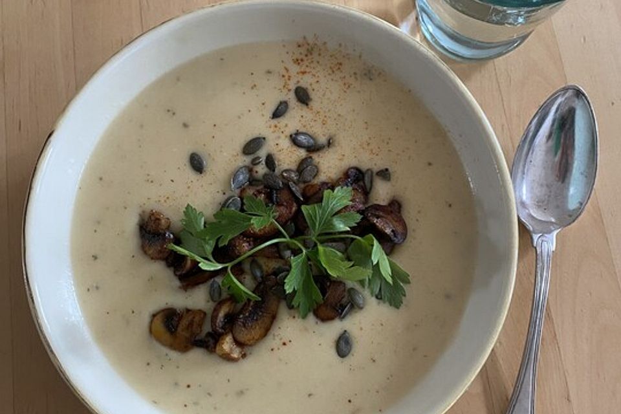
Q1. Estimate the sliced mushroom located at x=256, y=316's real width, not how big it looks in the image. Tell me briefly.
A1. The width across the sliced mushroom located at x=256, y=316 works out to 1.3 cm.

Q2. Confirm or deny: the fresh herb garnish located at x=320, y=255 is wider than 6 cm. (yes/no)
A2. No

Q3. I'm curious how long the parsley leaf located at x=378, y=275 is. Tell me briefly.
A3. The estimate for the length of the parsley leaf located at x=378, y=275 is 3.0 cm.

